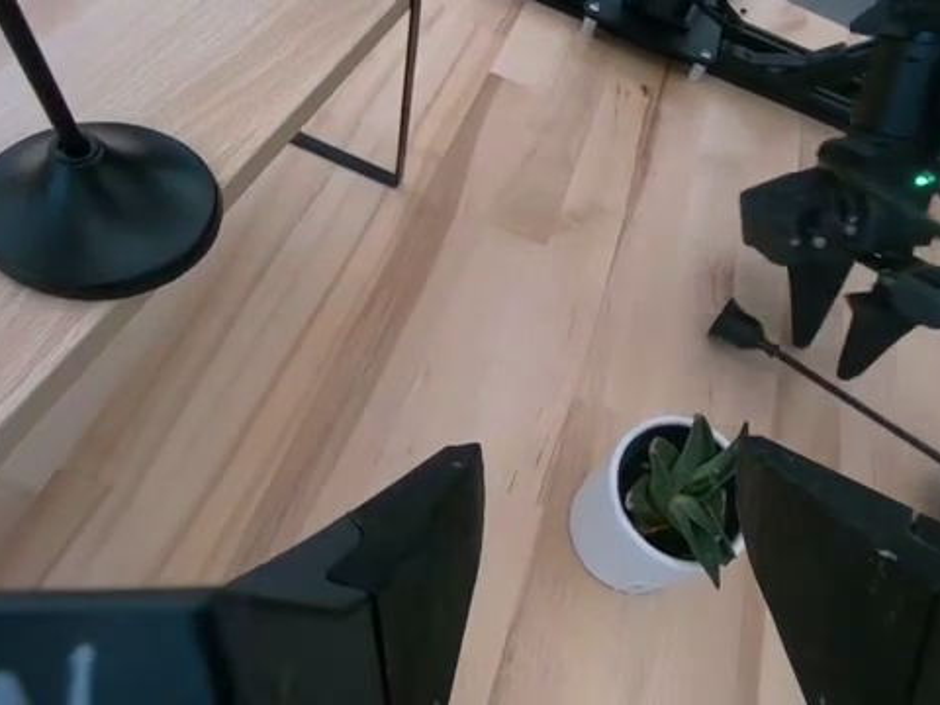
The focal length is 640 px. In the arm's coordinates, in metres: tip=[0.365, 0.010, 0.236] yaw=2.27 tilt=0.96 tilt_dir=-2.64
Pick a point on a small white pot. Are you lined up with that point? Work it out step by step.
Small white pot: at (623, 561)
Where the gripper would land, going straight down: (450, 665)
Offset right in the picture ≈ 0.074 m
Offset up in the picture ≈ 0.043 m
Picture right, in the arm's axes = (cos(yaw), sin(yaw)) = (cos(2.27), sin(2.27)) = (-0.644, 0.765)
Picture up, in the arm's axes = (-sin(yaw), cos(yaw)) = (-0.765, -0.644)
Move = offset right × picture right + offset up × picture up = 0.074 × (-0.644, 0.765) + 0.043 × (-0.765, -0.644) = (-0.081, 0.029) m
New position = tip + move = (0.365, 0.010) + (-0.081, 0.029) = (0.284, 0.039) m
Distance to move = √((-0.081)² + 0.029²) = 0.086 m
Lined up (within 0.02 m)? 0.086 ≥ 0.02, so no
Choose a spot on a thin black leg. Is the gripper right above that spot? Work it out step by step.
Thin black leg: at (337, 155)
Where the gripper would land, going straight down: (450, 665)
Offset right in the picture ≈ -0.108 m
Offset up in the picture ≈ 0.306 m
Picture right, in the arm's axes = (cos(yaw), sin(yaw)) = (cos(2.27), sin(2.27)) = (-0.644, 0.765)
Picture up, in the arm's axes = (-sin(yaw), cos(yaw)) = (-0.765, -0.644)
Move = offset right × picture right + offset up × picture up = -0.108 × (-0.644, 0.765) + 0.306 × (-0.765, -0.644) = (-0.165, -0.280) m
New position = tip + move = (0.365, 0.010) + (-0.165, -0.280) = (0.200, -0.270) m
Distance to move = √((-0.165)² + (-0.280)²) = 0.325 m
Lined up (within 0.02 m)? 0.325 ≥ 0.02, so no
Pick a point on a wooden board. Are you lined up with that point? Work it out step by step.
Wooden board: at (480, 306)
Where the gripper would land, going straight down: (450, 665)
Offset right in the picture ≈ -0.001 m
Offset up in the picture ≈ 0.205 m
Picture right, in the arm's axes = (cos(yaw), sin(yaw)) = (cos(2.27), sin(2.27)) = (-0.644, 0.765)
Picture up, in the arm's axes = (-sin(yaw), cos(yaw)) = (-0.765, -0.644)
Move = offset right × picture right + offset up × picture up = -0.001 × (-0.644, 0.765) + 0.205 × (-0.765, -0.644) = (-0.156, -0.133) m
New position = tip + move = (0.365, 0.010) + (-0.156, -0.133) = (0.209, -0.123) m
Distance to move = √((-0.156)² + (-0.133)²) = 0.205 m
Lined up (within 0.02 m)? 0.205 ≥ 0.02, so no
